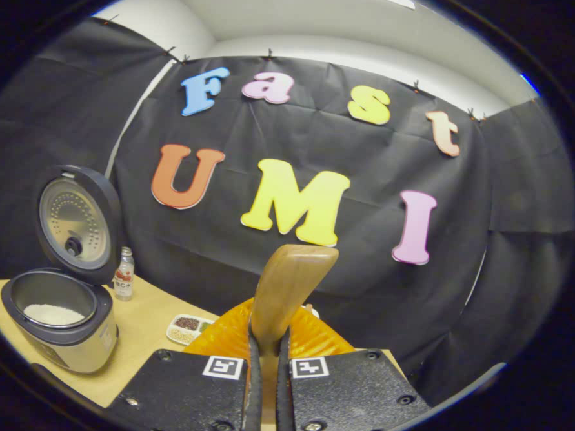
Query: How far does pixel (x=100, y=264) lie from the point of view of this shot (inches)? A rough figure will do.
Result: roughly 10 inches
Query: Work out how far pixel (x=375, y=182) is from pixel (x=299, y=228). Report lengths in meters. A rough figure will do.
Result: roughly 0.36 meters
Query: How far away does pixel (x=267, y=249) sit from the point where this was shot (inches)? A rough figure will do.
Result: roughly 29 inches
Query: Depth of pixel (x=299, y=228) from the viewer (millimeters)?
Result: roughly 742 millimeters
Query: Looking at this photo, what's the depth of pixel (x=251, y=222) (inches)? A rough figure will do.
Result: roughly 29 inches
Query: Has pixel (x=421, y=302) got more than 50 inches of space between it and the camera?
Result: no
